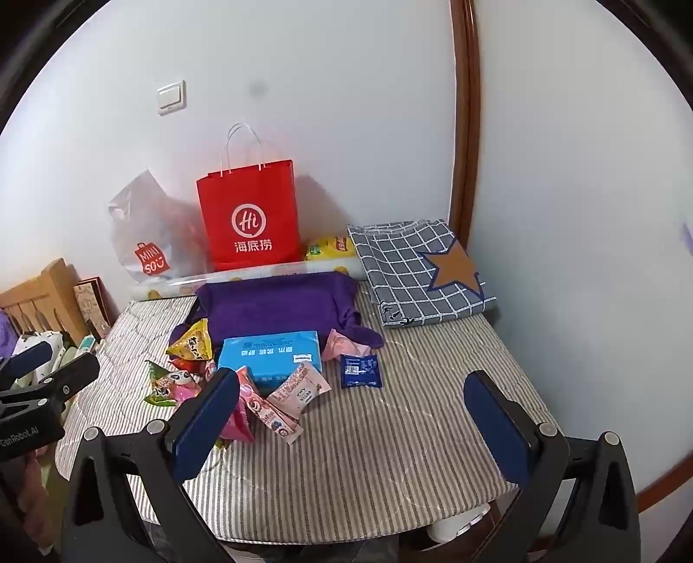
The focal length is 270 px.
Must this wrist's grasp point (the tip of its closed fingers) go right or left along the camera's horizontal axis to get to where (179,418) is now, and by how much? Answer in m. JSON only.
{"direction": "left", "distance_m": 0.058}

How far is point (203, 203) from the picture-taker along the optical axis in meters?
0.52

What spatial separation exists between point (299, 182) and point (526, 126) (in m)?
0.58

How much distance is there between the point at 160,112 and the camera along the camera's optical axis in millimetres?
445

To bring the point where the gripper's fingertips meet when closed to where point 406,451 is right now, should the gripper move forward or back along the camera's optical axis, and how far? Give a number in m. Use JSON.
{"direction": "forward", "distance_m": 0.170}

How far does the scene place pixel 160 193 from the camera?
0.48 m

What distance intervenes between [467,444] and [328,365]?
0.826 ft

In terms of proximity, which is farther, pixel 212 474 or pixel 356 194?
pixel 356 194

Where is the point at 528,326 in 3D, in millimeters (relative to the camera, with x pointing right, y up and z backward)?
(406, -72, -517)

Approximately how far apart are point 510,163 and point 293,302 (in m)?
0.60

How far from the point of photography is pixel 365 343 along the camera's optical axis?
17.92 inches

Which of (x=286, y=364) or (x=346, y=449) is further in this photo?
(x=286, y=364)

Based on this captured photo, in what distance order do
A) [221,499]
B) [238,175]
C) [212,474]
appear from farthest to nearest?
[238,175]
[212,474]
[221,499]

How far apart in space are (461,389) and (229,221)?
58.7 centimetres

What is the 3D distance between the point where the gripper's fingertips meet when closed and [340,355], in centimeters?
27.3

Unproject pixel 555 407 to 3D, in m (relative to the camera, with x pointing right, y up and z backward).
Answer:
(0.433, -0.240, -0.410)

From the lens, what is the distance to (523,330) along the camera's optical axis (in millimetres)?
534

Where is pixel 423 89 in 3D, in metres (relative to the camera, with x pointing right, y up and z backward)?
(0.191, 0.551, -0.540)

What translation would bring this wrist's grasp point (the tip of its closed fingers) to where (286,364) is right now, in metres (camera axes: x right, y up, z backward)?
(-0.092, -0.059, -0.224)

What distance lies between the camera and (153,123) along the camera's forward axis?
0.46 metres

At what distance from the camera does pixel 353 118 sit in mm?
573

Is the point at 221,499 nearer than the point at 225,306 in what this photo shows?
Yes

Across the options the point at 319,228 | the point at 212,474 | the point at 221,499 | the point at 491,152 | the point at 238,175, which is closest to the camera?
the point at 221,499

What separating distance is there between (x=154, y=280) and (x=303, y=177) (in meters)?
0.48

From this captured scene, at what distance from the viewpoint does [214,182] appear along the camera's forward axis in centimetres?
49.8

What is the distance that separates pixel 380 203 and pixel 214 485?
2.408 feet

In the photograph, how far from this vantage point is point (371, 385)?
39.0cm
